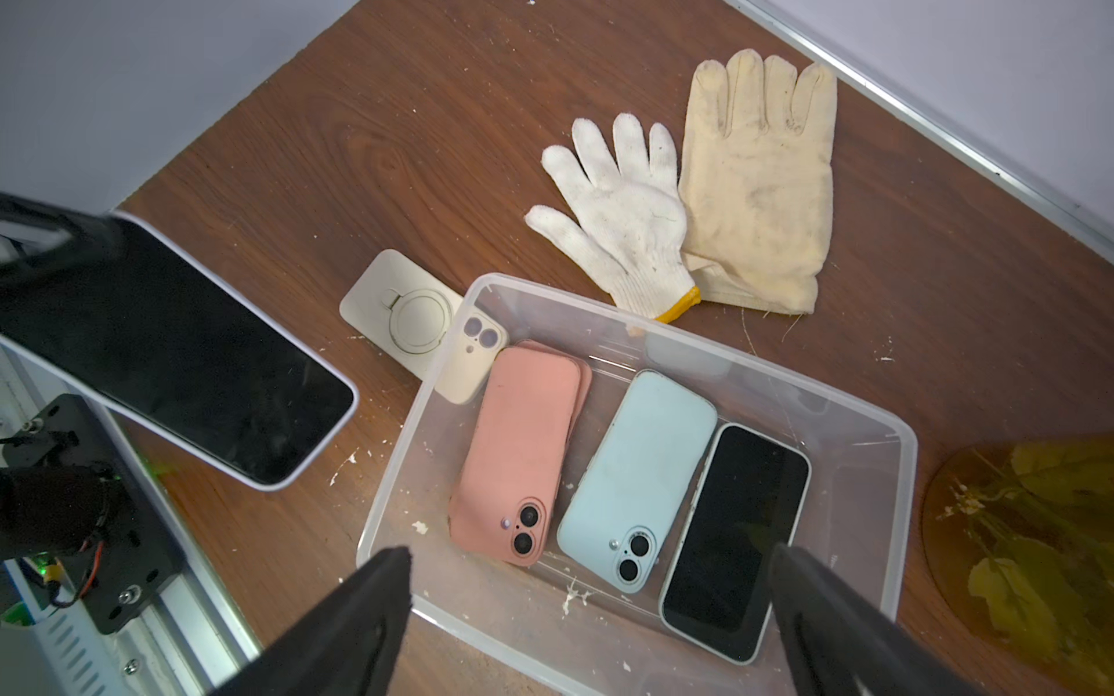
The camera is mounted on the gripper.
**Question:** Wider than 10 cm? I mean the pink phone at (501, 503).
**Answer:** no

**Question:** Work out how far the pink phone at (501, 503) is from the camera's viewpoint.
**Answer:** 296 mm

